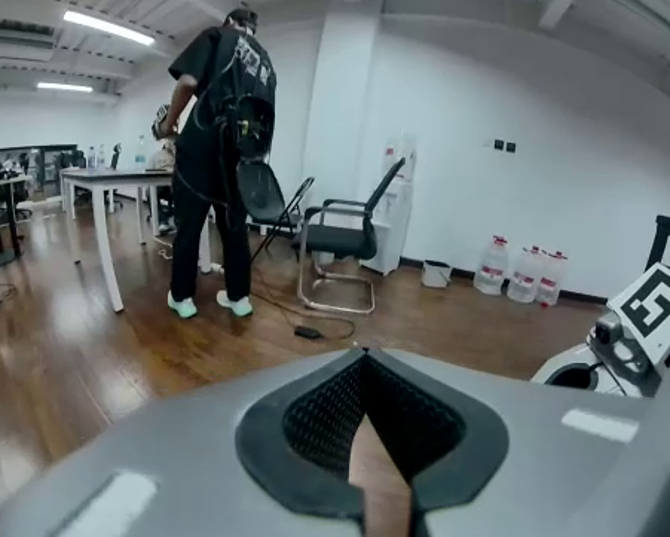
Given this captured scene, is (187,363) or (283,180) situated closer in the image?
(187,363)

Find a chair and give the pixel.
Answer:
[343,234]

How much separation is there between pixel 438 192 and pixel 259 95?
1.647 m

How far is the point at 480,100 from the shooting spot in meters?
1.374

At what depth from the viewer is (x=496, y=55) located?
1.136 m

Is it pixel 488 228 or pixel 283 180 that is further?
pixel 283 180

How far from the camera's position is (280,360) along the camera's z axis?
0.953 meters

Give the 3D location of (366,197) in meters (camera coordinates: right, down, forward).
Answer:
(0.293, -0.684, 2.050)

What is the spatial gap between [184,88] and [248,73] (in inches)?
10.80

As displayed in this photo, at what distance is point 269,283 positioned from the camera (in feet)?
5.160

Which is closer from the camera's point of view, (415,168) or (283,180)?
(415,168)

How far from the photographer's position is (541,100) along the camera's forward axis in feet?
3.747

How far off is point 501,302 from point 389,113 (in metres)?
1.937

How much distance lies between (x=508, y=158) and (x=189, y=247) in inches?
94.76

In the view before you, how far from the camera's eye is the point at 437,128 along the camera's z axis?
1612 millimetres

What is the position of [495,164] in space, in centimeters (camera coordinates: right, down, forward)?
(140.3, -89.8, 153.7)

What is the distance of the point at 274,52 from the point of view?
5.772 ft

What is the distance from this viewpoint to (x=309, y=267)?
1906 millimetres
